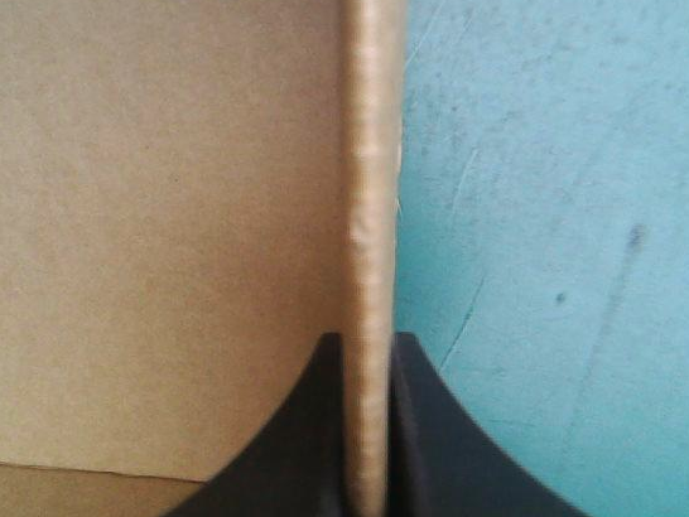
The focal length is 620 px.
Estimate how far from the lens the point at <639, 342> is. Measure in centimetres.
Answer: Approximately 25.2 cm
What is the direct line distance between the point at <646, 399> and the point at <278, 333>? Measure in centimetres.
Answer: Approximately 16.6 cm
What's the straight distance from the point at <182, 308> over to the point at <607, 283>? Measure in centimetres.
Answer: Approximately 16.7 cm
Tell me the distance between the point at <639, 342> and the point at <3, 144>. Measure in centimetres.
Answer: Approximately 23.4 cm
In terms of distance from the camera, does the point at <3, 144> exceed the point at <607, 283>?
Answer: Nope
